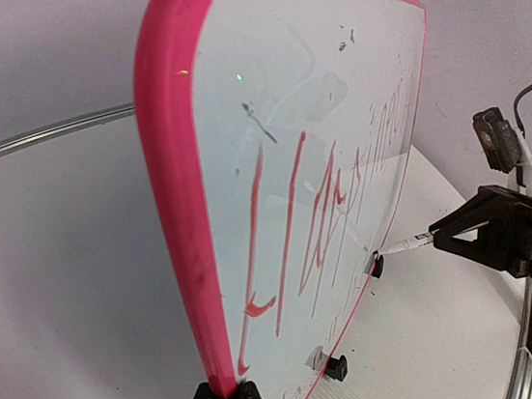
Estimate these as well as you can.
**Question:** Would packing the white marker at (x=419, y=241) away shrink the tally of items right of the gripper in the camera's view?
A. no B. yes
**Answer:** B

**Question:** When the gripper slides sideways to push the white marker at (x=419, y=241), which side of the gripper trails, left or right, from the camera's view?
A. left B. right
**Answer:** A

